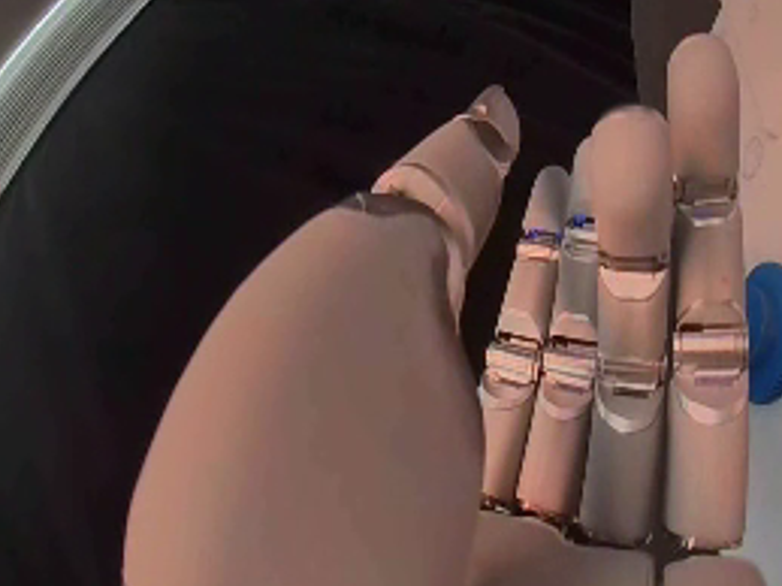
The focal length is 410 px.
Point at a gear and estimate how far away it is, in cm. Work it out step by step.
Pixel: (774, 336)
Edge pixels: (777, 264), (777, 400)
Size in pixels = 400 - 264 = 136 px
Actual size ≈ 5.5 cm
Depth = focal length × actual size / size in pixels = 410 × 5.5 / 136 = 16.6 cm
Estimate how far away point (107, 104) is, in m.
1.039
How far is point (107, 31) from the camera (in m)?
1.224
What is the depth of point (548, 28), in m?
1.041
